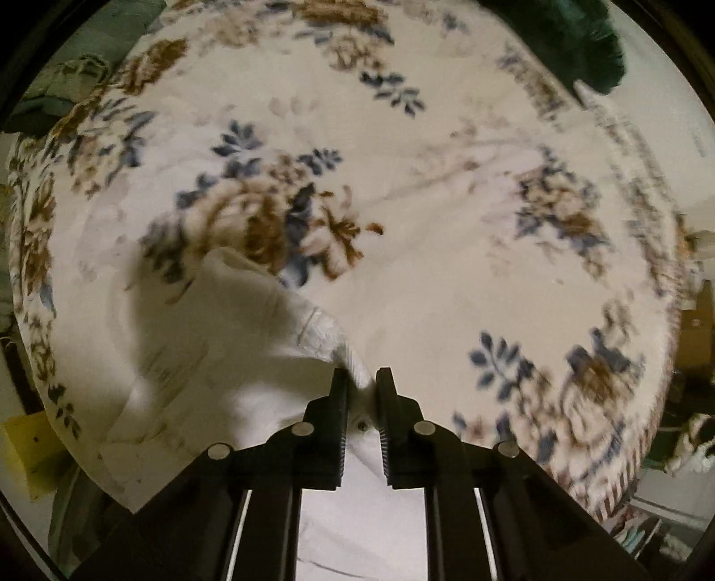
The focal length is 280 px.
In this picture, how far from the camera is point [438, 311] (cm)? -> 22.5 centimetres
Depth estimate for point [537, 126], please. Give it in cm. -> 27.9 centimetres
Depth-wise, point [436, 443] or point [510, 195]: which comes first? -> point [436, 443]
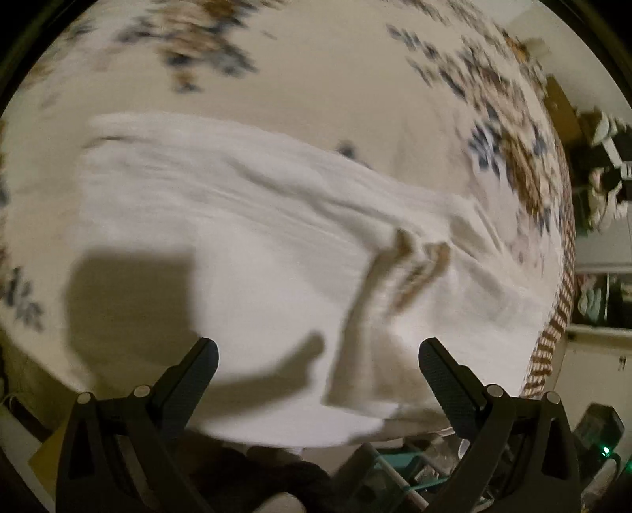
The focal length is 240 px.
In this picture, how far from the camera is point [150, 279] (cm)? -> 11.9 centimetres
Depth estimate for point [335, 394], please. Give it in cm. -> 16.3 centimetres
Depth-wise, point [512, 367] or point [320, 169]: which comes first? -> point [320, 169]
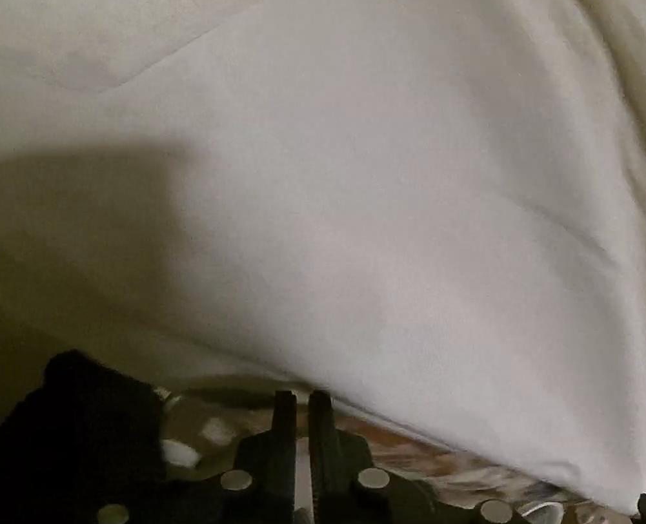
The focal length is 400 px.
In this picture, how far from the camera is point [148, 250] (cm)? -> 9.6 centimetres
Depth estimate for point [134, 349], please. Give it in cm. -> 10.2 centimetres
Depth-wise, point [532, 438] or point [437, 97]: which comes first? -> point [437, 97]
